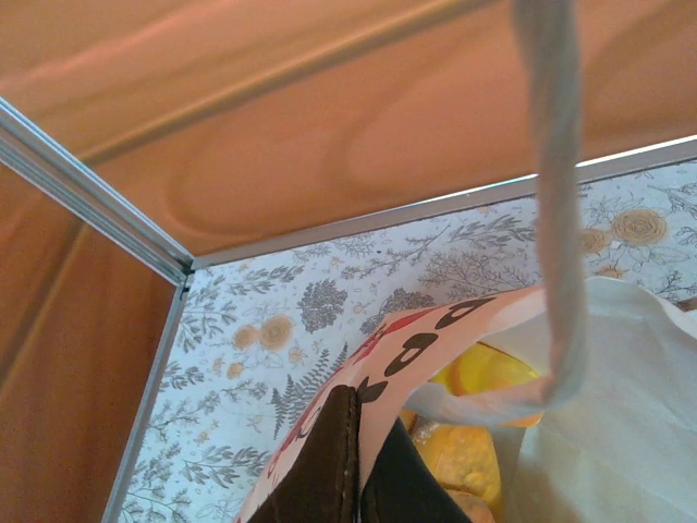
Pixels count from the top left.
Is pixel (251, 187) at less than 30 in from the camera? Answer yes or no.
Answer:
Yes
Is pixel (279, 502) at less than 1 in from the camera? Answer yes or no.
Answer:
No
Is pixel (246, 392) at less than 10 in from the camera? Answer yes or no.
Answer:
No
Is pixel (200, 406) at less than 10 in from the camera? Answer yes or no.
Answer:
No
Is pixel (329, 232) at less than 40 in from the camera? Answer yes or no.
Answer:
Yes
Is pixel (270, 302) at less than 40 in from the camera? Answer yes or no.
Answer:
Yes
